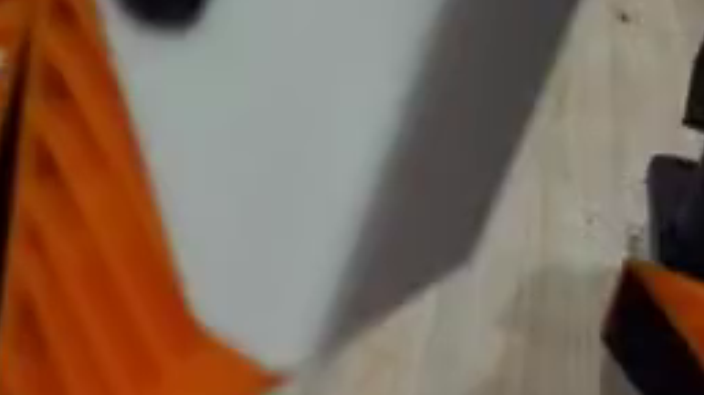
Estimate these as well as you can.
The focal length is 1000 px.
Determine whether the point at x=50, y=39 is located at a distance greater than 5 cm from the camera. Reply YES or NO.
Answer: YES.
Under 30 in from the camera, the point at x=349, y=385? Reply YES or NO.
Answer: YES.
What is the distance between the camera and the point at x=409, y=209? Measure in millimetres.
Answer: 92 mm.
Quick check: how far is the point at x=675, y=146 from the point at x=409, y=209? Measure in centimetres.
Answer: 58.6 cm.
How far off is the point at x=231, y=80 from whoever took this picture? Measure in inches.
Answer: 3.5 in.
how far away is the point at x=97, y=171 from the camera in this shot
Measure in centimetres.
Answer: 11.3 cm.
